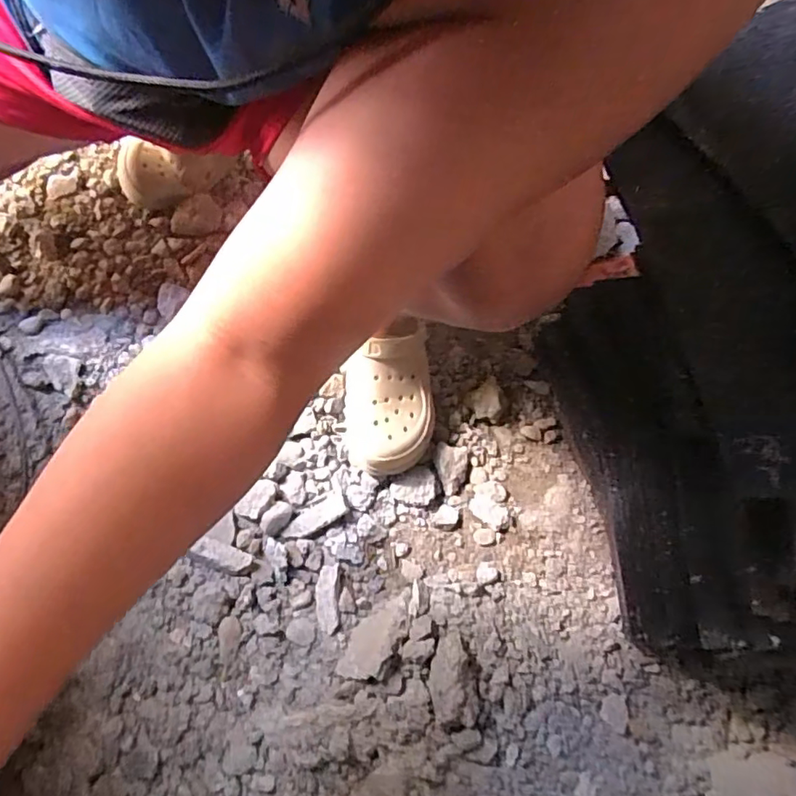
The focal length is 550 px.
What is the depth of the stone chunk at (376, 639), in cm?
65.2
